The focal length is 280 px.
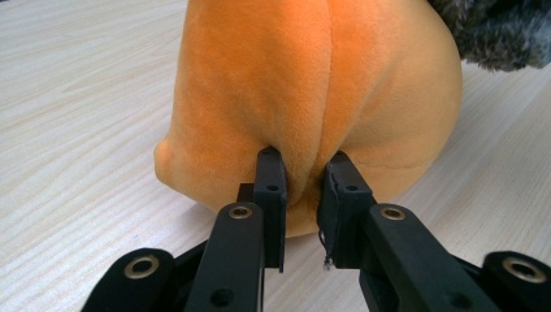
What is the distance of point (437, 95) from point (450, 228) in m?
0.090

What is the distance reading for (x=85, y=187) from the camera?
0.544 feet

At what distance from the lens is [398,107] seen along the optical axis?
9.2 cm

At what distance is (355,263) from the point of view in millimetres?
81

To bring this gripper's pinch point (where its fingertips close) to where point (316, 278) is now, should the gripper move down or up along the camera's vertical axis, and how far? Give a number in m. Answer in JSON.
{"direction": "down", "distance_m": 0.055}

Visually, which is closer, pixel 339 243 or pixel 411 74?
pixel 339 243

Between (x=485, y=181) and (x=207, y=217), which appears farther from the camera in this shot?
(x=485, y=181)

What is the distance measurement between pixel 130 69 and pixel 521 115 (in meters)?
0.318

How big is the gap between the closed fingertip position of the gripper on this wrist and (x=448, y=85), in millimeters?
74

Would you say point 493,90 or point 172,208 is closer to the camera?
point 172,208

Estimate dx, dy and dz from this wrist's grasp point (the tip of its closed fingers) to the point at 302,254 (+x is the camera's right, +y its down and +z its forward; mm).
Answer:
(4, 45, 37)

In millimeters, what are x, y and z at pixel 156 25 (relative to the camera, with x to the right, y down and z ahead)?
(-116, -127, 272)

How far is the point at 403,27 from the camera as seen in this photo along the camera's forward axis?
0.099 meters

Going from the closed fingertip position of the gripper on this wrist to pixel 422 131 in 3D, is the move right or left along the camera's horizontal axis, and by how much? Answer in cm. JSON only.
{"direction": "right", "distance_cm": 4.3}

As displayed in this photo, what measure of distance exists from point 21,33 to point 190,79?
0.269 metres

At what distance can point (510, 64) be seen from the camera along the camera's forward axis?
11.4 cm

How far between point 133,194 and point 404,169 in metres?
0.147

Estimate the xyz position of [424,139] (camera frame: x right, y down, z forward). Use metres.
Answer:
(0.055, -0.006, 0.104)

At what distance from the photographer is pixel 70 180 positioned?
16.8cm

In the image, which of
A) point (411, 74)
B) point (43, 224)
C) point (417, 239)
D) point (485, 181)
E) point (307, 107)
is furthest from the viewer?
point (485, 181)

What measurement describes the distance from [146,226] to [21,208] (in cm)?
7.2

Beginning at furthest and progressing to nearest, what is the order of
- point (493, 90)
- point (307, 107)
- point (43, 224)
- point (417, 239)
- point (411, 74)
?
point (493, 90), point (43, 224), point (411, 74), point (307, 107), point (417, 239)

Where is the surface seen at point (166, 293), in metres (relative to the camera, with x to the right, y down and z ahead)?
(-0.021, 0.027, 0.055)

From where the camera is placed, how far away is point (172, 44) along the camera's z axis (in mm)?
254

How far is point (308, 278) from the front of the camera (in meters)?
0.143

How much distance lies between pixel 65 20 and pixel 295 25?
289 mm

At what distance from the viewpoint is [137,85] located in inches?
8.68
